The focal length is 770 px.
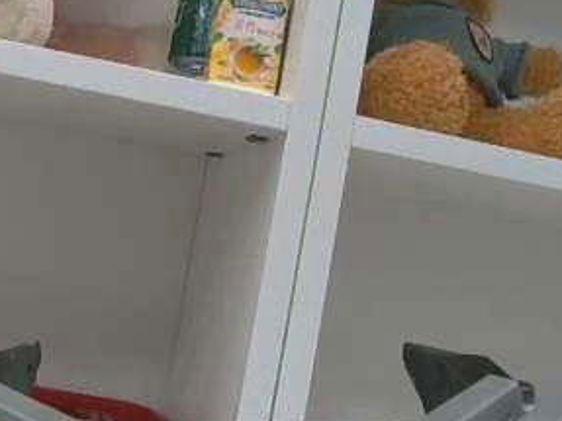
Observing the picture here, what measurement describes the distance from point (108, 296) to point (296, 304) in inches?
9.99

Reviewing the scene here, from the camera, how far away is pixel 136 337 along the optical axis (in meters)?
0.64

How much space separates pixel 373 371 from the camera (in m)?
0.70

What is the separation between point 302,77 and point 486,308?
0.38 metres

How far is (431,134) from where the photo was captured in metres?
0.45

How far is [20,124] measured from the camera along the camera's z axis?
60.6cm

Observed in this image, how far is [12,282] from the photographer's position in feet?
1.99

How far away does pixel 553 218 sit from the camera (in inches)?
25.98

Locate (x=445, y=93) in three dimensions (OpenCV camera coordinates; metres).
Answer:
(0.095, -0.069, 0.462)

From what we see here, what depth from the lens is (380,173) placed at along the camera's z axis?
21.23 inches

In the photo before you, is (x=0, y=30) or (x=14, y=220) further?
(x=14, y=220)

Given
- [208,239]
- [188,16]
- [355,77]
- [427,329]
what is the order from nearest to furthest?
[355,77] < [188,16] < [208,239] < [427,329]

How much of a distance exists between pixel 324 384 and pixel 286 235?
29.7 cm

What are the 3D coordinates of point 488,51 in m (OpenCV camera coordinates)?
(0.156, -0.121, 0.598)

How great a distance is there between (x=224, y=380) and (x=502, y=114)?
0.27 metres

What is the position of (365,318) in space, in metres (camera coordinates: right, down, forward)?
(0.073, 0.095, 0.695)

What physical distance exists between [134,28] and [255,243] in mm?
239

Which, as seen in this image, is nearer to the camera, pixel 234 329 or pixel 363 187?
pixel 234 329

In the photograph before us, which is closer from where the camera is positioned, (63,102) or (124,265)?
(63,102)

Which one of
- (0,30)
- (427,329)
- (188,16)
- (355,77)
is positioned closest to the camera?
(0,30)

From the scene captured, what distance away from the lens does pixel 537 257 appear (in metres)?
0.74

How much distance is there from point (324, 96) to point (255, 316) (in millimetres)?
128

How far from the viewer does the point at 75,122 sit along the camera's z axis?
0.54 m
